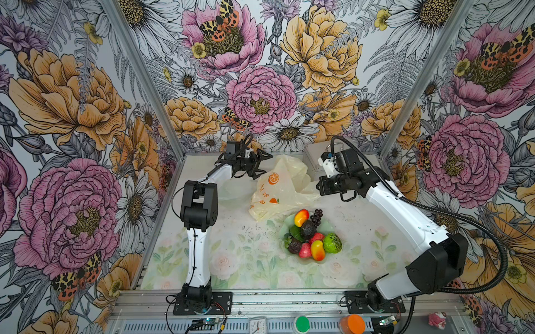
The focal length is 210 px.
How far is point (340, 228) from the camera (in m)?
0.945
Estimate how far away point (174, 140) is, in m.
1.183
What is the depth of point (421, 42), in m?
0.847
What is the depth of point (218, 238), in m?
0.916
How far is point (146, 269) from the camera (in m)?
0.838
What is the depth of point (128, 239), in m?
0.824
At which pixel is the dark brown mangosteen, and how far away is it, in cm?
(294, 247), 80.8 cm
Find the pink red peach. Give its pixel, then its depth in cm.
(305, 252), 81.5 cm
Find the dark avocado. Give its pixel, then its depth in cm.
(309, 228), 83.0 cm
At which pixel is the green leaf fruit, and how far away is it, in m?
(295, 231), 0.864 m
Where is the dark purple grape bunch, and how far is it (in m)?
(316, 218), 0.905 m
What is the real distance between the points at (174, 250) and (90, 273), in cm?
27.1
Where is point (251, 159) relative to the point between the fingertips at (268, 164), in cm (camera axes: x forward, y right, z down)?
-6.8, -7.6, -1.8
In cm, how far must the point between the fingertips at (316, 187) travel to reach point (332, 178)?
12.4
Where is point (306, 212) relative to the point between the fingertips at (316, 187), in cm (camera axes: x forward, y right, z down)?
7.7, -2.9, 11.2
